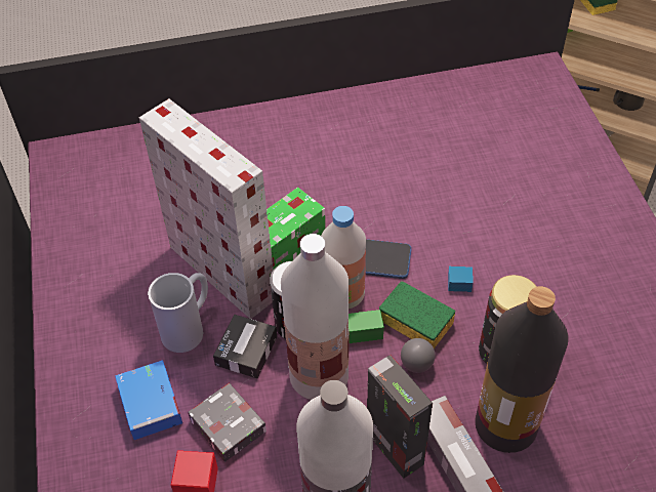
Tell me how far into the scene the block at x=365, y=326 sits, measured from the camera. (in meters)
roughly 1.38 metres
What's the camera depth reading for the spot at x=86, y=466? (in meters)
roughly 1.28 metres
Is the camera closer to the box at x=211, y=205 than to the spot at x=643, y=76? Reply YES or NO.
YES
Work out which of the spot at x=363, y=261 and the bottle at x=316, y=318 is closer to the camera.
the bottle at x=316, y=318
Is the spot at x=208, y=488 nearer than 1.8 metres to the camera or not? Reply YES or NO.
YES
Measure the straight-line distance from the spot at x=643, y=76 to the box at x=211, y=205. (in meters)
roughly 1.44 metres
